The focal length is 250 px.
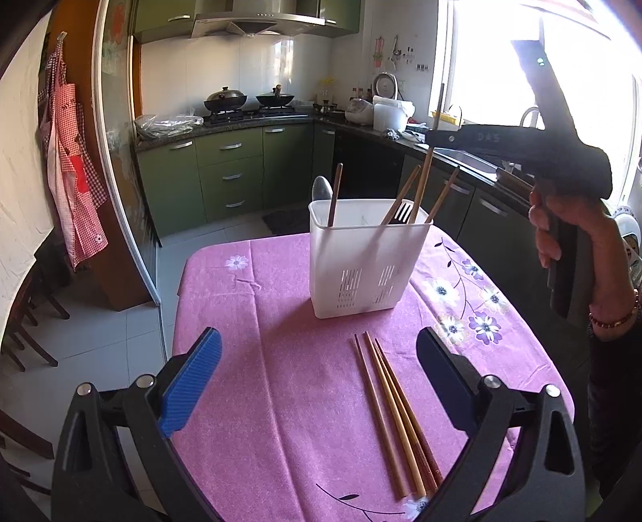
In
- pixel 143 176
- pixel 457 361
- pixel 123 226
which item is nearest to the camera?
pixel 457 361

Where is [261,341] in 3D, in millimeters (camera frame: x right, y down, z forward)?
(-77, 107, 319)

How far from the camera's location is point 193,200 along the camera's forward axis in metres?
1.549

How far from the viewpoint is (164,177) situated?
1.334 meters

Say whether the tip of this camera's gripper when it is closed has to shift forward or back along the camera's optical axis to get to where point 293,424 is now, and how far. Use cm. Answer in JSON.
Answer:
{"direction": "forward", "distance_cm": 10.4}

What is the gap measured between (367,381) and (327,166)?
5.344 ft

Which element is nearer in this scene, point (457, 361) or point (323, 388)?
point (457, 361)

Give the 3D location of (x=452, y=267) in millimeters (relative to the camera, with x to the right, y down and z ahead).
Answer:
(281, 8, 464)

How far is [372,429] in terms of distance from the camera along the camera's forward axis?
0.232 meters

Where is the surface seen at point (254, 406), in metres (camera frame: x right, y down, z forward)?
(-0.075, 0.168, 0.246)

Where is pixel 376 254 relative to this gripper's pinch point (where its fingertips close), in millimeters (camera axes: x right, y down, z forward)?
(69, -45, 154)

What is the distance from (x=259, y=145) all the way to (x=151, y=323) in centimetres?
133.6

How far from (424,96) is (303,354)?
180.6 cm

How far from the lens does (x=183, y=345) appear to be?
299 mm

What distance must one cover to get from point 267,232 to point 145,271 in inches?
37.70

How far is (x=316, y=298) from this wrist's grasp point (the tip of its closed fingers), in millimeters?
195

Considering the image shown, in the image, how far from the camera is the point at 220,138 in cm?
138.1

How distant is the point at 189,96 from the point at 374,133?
1490 millimetres

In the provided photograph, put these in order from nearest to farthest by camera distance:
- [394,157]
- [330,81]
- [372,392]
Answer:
[372,392] → [394,157] → [330,81]

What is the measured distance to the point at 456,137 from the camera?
0.175m

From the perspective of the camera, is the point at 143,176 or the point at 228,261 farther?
the point at 143,176

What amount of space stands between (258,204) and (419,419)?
72.70 inches

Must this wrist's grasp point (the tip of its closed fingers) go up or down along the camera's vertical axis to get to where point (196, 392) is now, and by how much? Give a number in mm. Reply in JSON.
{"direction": "down", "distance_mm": 19}

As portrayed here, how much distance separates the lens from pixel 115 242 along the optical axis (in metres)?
0.874

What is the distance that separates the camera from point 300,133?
163.5cm

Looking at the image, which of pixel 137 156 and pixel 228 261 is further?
pixel 137 156

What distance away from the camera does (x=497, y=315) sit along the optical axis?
362mm
